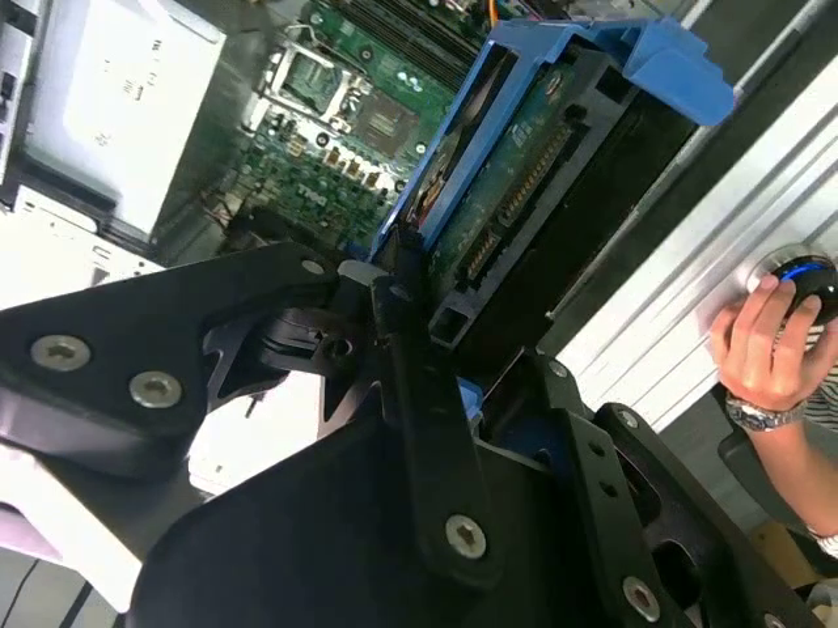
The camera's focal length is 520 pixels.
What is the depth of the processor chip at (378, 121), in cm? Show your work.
Physical size ≈ 4.1 cm
Opposite edges: (361, 111), (406, 138)
Size in pixels = √((406 - 361)² + (138 - 111)²) = 52 px
Depth = focal length × physical size / size in pixels = 520 × 4.1 / 52 = 41.0 cm
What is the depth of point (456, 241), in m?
0.135
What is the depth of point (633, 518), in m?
0.080
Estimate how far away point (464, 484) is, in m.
0.070
